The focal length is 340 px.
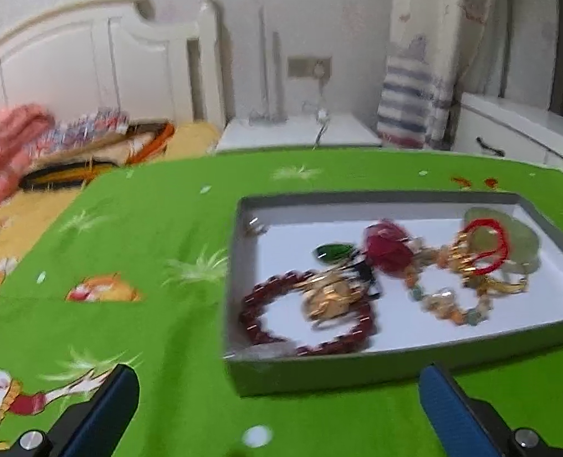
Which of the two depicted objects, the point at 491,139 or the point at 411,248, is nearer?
the point at 411,248

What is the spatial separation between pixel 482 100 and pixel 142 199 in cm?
83.9

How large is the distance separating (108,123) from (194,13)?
1.953ft

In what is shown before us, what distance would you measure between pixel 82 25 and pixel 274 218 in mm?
1431

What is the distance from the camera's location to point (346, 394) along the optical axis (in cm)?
16.6

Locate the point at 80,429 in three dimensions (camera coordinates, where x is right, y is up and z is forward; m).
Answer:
(-0.053, -0.050, 0.066)

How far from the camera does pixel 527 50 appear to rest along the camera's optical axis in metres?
0.780

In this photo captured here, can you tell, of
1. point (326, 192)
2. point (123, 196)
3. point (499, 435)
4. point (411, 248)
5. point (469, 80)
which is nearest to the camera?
point (499, 435)

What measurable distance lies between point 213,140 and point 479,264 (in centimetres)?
104.6

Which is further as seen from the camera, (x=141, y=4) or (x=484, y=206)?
(x=141, y=4)

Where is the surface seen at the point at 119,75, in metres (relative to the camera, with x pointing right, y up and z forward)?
(-0.672, 0.669, 1.229)

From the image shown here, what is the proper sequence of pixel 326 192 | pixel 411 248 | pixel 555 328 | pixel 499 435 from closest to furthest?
pixel 499 435 → pixel 555 328 → pixel 411 248 → pixel 326 192

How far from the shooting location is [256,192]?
1.242ft

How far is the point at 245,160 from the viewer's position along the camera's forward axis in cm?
47.0

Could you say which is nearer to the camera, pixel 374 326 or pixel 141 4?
pixel 374 326

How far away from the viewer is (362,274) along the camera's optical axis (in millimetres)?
239

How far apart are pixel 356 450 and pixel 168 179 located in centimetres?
38.7

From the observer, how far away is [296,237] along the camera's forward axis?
291 mm

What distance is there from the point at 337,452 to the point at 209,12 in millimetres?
1402

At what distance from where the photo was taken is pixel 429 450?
0.432 ft

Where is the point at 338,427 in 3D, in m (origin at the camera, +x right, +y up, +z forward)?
(0.029, -0.099, 0.149)

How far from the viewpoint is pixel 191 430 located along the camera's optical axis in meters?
0.149

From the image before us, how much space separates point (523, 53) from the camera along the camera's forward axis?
2.585 feet
